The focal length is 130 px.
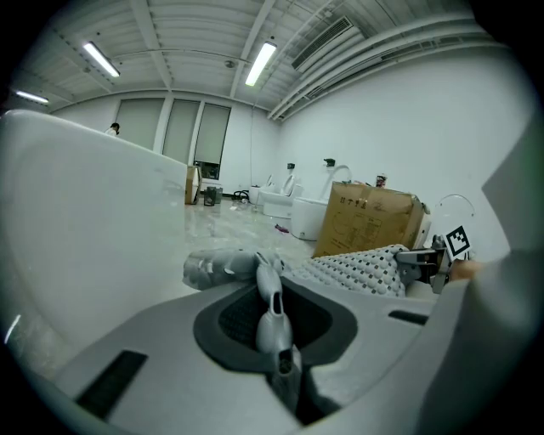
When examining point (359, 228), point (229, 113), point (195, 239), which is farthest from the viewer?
point (229, 113)

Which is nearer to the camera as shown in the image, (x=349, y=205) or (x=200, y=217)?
(x=349, y=205)

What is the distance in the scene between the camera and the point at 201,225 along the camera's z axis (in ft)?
4.272

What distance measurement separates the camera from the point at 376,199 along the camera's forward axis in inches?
23.27

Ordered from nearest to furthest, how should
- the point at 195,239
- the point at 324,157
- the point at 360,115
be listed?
the point at 195,239
the point at 360,115
the point at 324,157

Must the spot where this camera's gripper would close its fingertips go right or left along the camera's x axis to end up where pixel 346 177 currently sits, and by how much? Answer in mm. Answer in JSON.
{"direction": "right", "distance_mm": 914}

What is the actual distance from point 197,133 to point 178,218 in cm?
375.7

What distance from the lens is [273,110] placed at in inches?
118.46

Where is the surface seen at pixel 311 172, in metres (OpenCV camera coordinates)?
(0.769, -0.858, 2.380)

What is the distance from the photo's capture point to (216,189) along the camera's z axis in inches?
94.94

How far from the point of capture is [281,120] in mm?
3531

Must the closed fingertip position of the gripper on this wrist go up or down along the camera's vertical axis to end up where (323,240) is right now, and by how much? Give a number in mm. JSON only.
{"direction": "down", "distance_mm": 133}

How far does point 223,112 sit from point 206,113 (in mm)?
494

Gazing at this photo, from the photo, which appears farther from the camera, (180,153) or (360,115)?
(180,153)

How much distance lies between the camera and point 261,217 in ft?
7.107

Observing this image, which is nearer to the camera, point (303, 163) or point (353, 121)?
point (353, 121)

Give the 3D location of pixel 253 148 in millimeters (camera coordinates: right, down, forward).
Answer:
(-565, -2099, 3635)

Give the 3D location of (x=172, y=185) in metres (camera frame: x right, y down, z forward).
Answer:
(-0.345, -0.107, 0.371)

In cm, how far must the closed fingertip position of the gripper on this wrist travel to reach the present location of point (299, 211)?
134.7

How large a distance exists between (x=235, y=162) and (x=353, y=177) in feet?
10.418

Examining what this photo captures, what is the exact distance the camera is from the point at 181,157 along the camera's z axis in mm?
2995

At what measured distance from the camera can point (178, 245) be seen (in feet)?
1.725

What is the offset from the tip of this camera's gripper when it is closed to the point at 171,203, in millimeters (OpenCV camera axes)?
(-367, -100, 278)

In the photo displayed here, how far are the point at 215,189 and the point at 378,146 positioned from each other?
272.2cm

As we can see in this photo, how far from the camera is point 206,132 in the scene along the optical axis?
3.052 metres

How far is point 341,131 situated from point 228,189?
126.62 inches

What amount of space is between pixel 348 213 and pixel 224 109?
429.3cm
